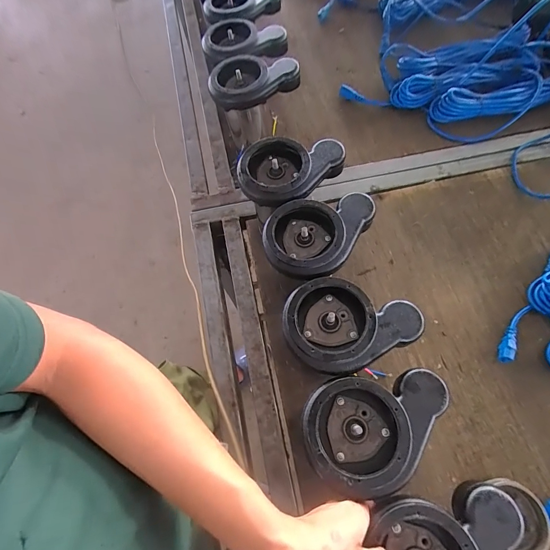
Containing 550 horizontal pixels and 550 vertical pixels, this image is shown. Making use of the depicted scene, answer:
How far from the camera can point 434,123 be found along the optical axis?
0.790 m

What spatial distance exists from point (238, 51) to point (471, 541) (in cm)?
86.0

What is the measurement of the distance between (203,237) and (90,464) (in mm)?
475

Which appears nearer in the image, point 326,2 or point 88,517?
point 88,517

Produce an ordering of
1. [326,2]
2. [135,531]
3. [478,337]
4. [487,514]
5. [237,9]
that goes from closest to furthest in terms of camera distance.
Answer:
[135,531]
[487,514]
[478,337]
[237,9]
[326,2]

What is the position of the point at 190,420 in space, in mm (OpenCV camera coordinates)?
(-74, 127, 285)

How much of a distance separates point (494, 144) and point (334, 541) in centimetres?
84.1

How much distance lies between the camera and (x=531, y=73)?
0.790m

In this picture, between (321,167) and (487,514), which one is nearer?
(487,514)

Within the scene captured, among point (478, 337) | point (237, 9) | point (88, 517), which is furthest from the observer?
point (237, 9)

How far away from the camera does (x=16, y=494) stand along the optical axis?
22.3 centimetres

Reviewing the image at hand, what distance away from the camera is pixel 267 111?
776mm

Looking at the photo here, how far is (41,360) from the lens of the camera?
24.4cm

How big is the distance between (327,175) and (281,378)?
350mm

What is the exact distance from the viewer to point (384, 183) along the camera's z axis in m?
0.720

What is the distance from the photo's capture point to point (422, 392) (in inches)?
14.40

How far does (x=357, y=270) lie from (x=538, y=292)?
31.0cm

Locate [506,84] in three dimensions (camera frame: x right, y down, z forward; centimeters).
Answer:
(54.8, -45.2, 77.0)

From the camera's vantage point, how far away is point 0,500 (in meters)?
0.217

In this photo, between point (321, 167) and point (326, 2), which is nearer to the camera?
point (321, 167)

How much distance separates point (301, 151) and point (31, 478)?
49.4 cm

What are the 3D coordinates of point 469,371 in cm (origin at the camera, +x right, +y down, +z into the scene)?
(32.9, 16.3, 55.1)

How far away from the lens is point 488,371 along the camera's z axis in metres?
0.548
